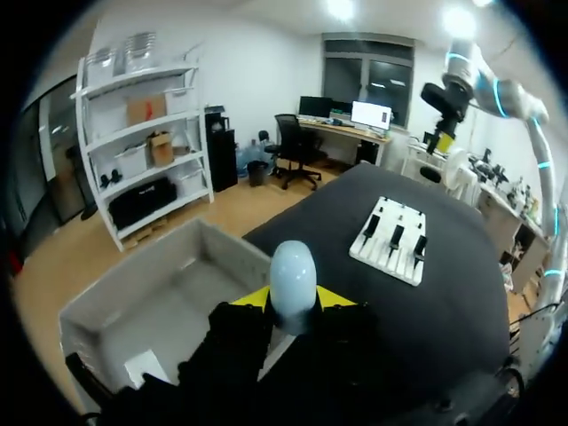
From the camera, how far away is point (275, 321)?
0.290 feet

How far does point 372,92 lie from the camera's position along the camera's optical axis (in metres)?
2.243

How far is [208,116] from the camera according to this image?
1.602m

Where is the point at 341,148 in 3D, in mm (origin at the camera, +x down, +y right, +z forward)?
(-1005, 718, 2554)

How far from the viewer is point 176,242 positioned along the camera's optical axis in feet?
0.834

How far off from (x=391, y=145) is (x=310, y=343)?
2.775m

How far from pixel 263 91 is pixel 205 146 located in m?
1.277

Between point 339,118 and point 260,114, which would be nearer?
point 260,114

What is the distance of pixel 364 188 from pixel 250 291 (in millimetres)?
499

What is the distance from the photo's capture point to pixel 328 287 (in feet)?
0.897

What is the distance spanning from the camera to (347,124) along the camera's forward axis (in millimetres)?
2309

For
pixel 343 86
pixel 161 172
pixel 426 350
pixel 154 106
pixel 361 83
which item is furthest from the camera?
pixel 343 86

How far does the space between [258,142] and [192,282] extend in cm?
248.9

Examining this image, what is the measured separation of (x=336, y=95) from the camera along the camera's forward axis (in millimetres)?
2626

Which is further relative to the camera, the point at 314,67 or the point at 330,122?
the point at 314,67

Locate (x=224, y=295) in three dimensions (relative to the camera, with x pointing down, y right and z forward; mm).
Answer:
(118, -103, 252)

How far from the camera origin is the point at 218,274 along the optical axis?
28.3 cm

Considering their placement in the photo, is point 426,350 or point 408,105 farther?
point 408,105

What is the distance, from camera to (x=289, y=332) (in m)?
0.086

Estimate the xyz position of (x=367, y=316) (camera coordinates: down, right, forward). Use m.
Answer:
(0.044, 0.033, 0.069)

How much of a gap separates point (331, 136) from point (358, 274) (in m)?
2.661

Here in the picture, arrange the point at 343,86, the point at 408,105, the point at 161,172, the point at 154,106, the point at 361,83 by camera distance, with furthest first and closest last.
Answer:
the point at 343,86
the point at 361,83
the point at 408,105
the point at 161,172
the point at 154,106

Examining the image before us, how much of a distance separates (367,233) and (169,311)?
0.376 metres
